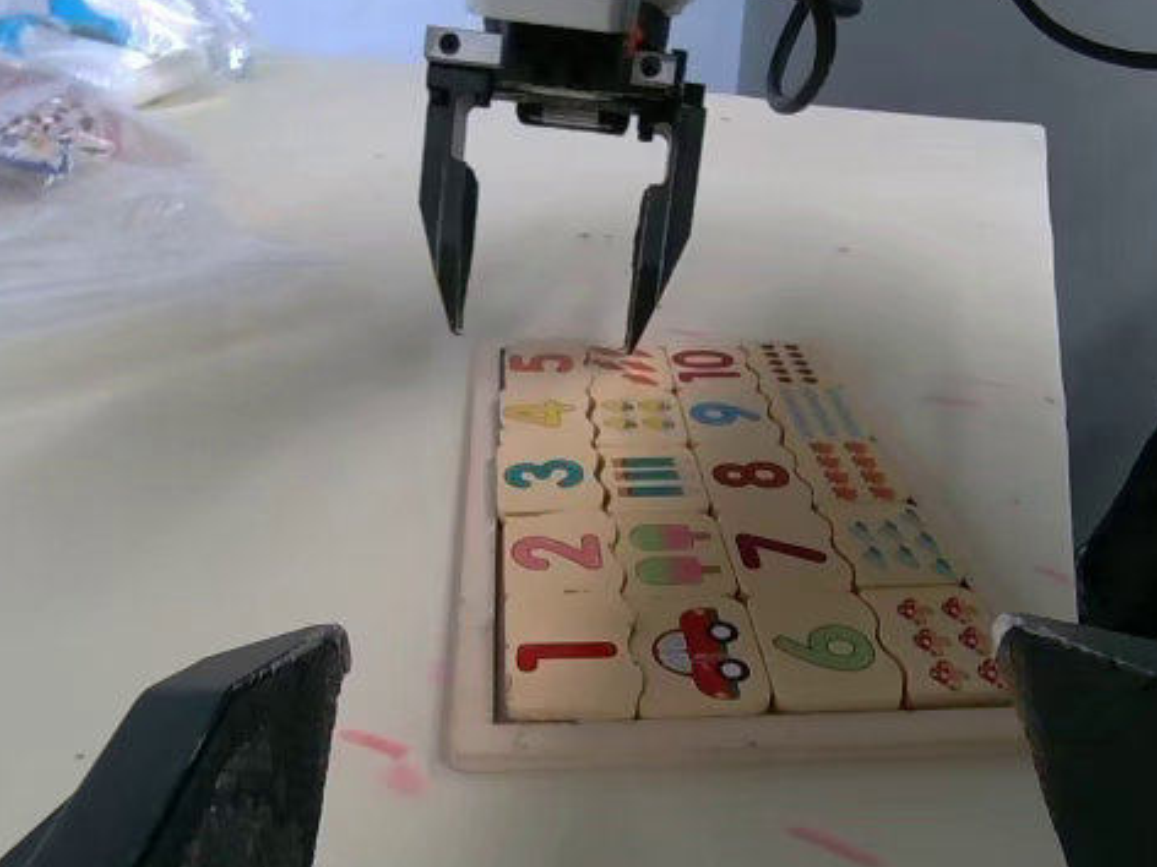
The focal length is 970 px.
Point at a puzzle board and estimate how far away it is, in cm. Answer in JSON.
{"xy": [712, 576], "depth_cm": 23.2}
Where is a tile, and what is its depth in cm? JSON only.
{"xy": [694, 650], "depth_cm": 21.1}
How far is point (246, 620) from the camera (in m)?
0.218
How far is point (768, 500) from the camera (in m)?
0.260
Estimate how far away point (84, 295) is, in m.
0.343
